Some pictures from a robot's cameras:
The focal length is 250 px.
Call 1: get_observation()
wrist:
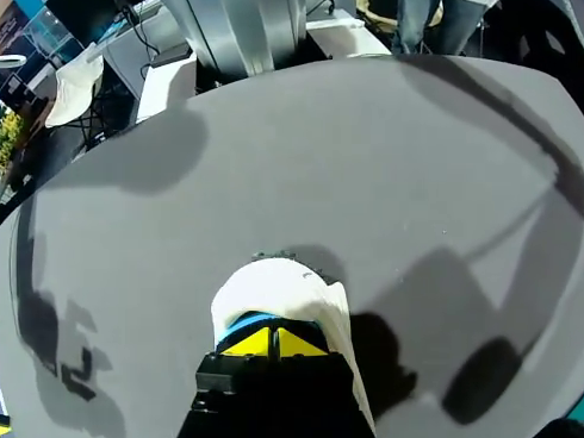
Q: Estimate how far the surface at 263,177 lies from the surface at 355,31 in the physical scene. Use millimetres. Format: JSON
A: {"estimate_mm": 794}
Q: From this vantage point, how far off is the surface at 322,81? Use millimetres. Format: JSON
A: {"estimate_mm": 297}
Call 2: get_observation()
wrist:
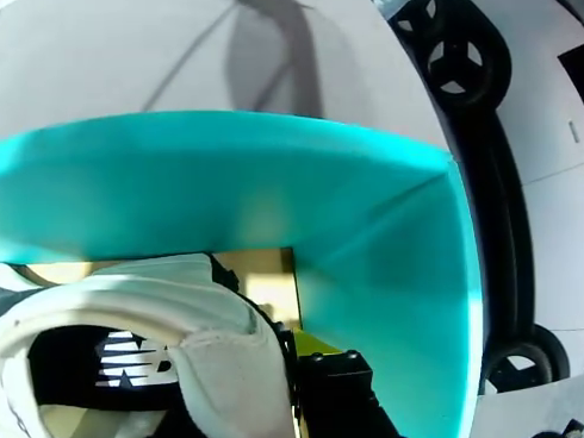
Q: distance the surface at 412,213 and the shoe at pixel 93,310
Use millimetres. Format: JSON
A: {"estimate_mm": 124}
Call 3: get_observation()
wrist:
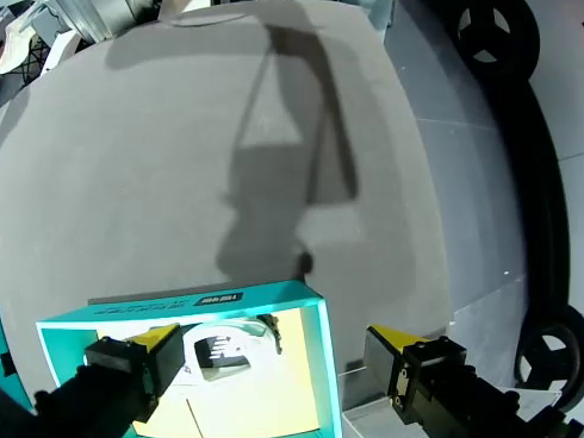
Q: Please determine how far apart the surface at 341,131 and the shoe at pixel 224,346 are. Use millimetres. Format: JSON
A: {"estimate_mm": 377}
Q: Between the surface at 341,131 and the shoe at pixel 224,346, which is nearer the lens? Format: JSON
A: {"estimate": "shoe at pixel 224,346"}
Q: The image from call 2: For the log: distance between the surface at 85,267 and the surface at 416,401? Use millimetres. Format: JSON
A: {"estimate_mm": 204}
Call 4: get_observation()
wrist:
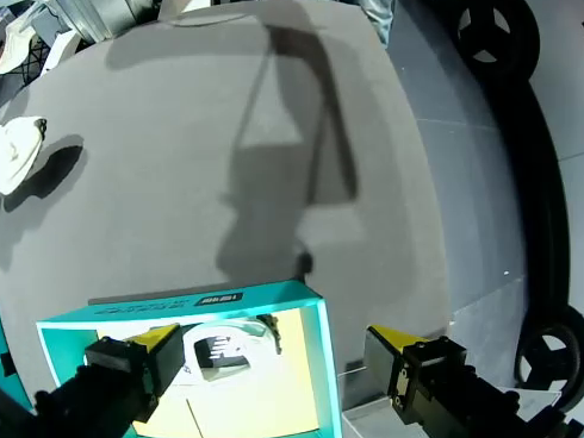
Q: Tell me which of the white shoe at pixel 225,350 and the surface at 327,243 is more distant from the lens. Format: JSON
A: {"estimate": "surface at 327,243"}
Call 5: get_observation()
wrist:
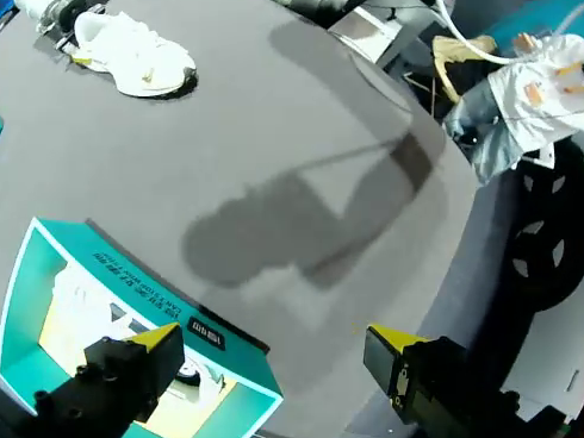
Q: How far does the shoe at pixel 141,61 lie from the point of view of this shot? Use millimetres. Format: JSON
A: {"estimate_mm": 304}
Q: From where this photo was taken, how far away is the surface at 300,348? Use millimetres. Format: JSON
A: {"estimate_mm": 391}
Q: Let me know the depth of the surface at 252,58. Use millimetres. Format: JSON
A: {"estimate_mm": 409}
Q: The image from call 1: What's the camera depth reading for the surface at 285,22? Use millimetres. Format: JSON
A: {"estimate_mm": 500}
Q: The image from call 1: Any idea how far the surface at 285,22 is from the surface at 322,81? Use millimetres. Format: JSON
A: {"estimate_mm": 387}
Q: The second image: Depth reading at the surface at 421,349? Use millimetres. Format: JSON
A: {"estimate_mm": 75}
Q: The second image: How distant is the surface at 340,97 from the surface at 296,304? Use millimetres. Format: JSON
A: {"estimate_mm": 220}
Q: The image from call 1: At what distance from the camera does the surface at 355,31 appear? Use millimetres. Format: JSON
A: {"estimate_mm": 683}
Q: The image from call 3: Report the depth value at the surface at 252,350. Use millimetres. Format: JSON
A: {"estimate_mm": 259}
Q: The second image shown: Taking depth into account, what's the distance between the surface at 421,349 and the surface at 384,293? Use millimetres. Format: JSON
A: {"estimate_mm": 29}
